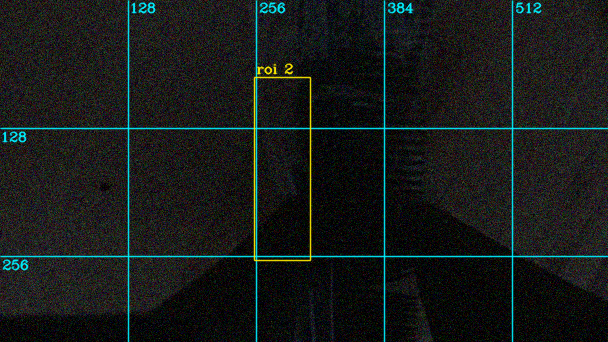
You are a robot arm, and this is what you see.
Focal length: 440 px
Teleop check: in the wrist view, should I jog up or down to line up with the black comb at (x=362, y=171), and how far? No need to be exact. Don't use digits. Seventeen millimetres up
